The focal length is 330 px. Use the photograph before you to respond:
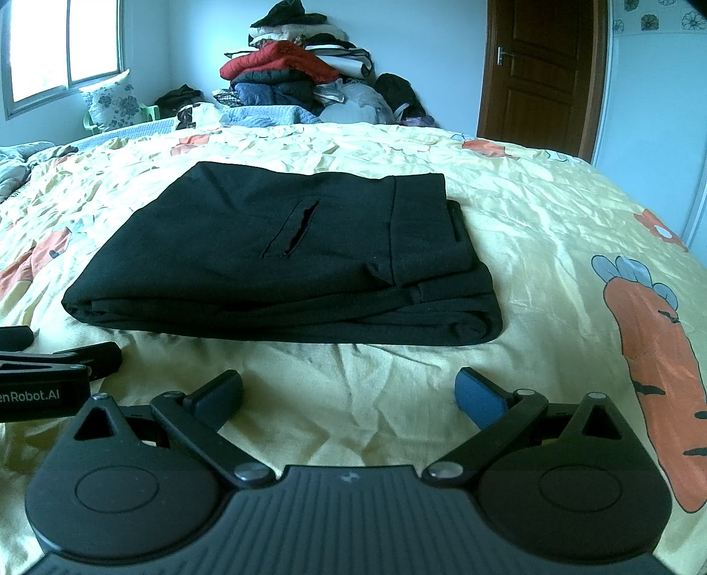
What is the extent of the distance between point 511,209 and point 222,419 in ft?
1.016

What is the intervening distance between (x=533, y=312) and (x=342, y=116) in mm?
1857

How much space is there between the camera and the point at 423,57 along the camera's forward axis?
6.024 feet

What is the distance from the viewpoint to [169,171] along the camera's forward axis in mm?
417

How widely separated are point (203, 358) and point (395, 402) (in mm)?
96

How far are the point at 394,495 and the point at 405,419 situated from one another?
0.274ft

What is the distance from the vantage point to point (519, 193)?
33.1 centimetres

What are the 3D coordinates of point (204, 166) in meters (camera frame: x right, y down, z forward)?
(-0.146, -0.130, 0.289)

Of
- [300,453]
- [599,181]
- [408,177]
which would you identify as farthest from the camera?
[599,181]

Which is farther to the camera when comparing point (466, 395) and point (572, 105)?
point (572, 105)

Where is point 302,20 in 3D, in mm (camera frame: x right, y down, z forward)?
(-314, -1759, 1542)

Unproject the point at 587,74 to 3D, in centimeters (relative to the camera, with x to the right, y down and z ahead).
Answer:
(169.2, -158.6, 149.1)

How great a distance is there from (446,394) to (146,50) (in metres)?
3.245

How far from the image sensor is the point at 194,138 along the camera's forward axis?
1.951ft

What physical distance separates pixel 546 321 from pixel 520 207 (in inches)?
7.13

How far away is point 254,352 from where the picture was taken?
0.521 feet

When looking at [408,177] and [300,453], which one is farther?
[408,177]

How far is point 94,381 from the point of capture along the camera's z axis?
0.437 feet

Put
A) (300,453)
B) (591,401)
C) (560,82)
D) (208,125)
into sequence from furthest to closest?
(560,82) → (208,125) → (300,453) → (591,401)

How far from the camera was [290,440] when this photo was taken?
0.121 metres

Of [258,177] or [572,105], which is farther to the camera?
[572,105]

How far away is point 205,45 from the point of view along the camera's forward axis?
1.987 meters

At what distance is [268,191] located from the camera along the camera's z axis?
0.258 m
